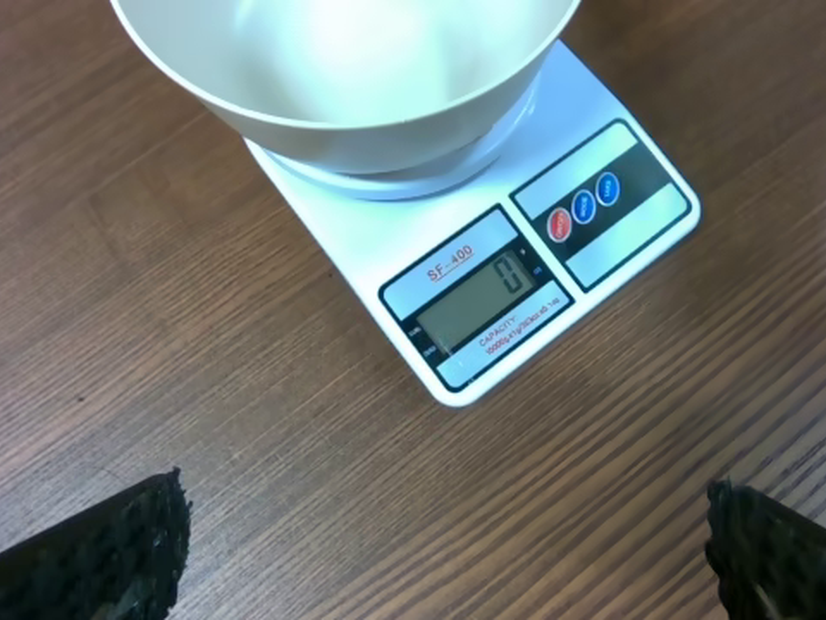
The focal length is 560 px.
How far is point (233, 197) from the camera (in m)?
0.273
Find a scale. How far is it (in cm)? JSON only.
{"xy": [484, 241], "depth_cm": 24.6}
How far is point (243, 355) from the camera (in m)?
0.255
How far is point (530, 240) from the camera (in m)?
0.248
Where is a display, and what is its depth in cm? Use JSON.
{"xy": [499, 283], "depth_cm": 24.4}
